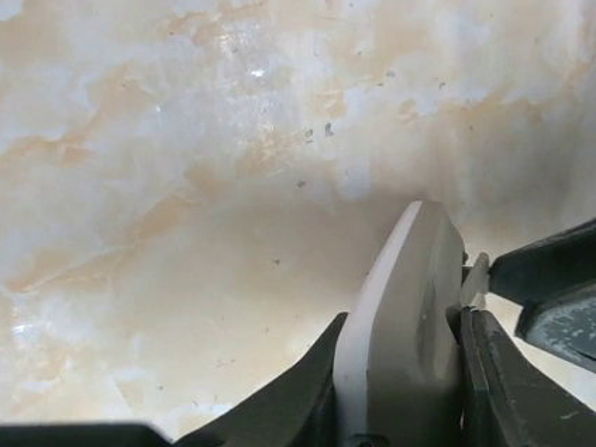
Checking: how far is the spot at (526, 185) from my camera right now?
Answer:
approx. 243 mm
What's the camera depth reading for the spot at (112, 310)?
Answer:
approx. 182 mm
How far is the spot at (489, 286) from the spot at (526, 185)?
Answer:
approx. 68 mm
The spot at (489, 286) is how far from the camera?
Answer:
approx. 196 mm
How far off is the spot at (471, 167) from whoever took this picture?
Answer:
approx. 226 mm
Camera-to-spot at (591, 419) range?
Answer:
approx. 83 mm
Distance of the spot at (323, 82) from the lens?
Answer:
approx. 190 mm
